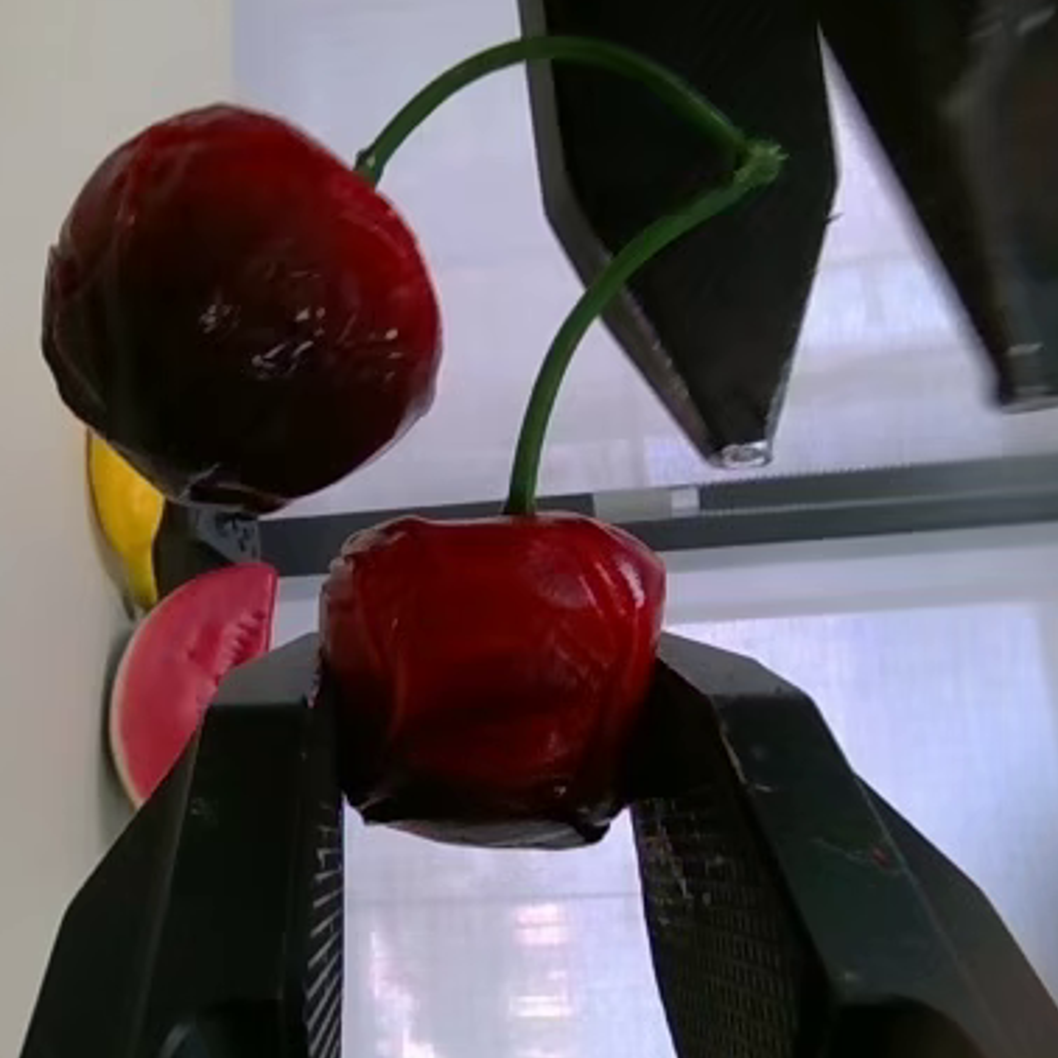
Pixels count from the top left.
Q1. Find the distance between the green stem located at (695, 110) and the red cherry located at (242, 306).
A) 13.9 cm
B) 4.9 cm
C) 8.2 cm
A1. B)

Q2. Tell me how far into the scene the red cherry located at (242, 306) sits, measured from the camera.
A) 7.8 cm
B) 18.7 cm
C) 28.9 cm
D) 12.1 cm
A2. A)

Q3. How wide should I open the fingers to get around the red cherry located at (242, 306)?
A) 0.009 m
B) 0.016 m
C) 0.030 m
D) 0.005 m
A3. C)

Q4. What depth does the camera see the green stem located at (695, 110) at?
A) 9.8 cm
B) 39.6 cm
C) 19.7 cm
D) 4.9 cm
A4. A)

